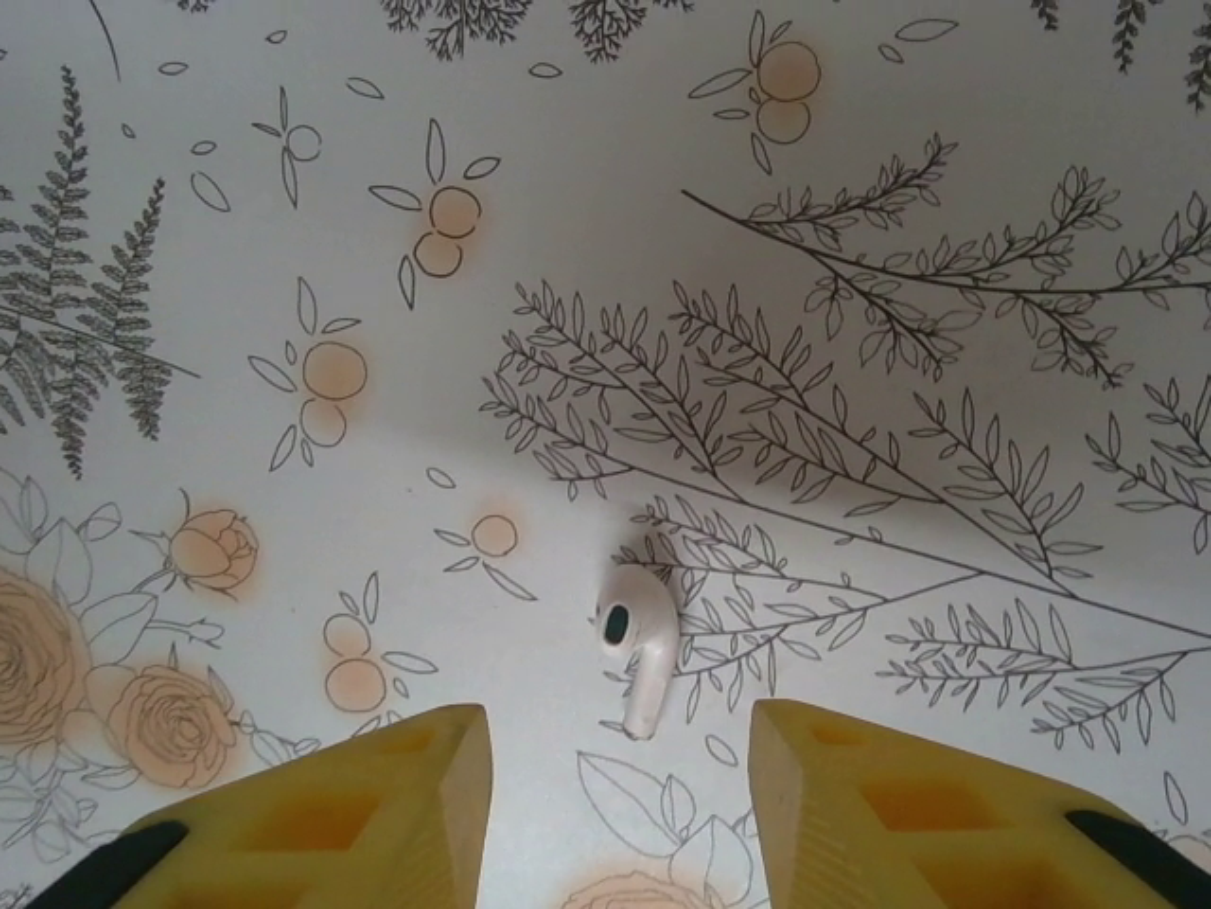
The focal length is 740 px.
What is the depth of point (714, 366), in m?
0.129
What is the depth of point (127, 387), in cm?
14.5
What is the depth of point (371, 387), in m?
0.138
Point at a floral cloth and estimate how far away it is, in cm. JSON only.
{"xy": [947, 171], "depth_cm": 12.0}
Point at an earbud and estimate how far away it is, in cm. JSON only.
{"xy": [638, 644], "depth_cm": 13.1}
